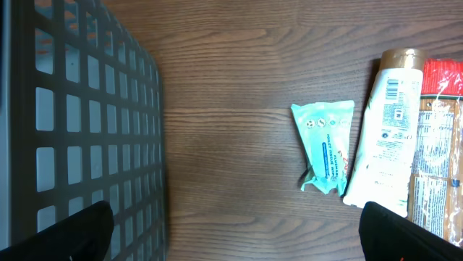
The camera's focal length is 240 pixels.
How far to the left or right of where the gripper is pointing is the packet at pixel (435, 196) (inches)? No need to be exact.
Right by 10 in.
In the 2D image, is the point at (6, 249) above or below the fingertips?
Below.
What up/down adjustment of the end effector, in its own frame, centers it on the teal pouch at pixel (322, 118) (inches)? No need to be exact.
Down by 2 in.
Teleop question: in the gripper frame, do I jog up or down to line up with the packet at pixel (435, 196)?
Down.
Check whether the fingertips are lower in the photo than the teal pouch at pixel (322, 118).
Yes.
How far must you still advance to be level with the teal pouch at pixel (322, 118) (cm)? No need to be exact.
Approximately 22 cm.
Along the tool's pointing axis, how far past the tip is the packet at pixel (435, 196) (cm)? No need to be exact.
Approximately 15 cm.
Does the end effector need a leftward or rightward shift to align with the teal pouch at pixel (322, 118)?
Right.
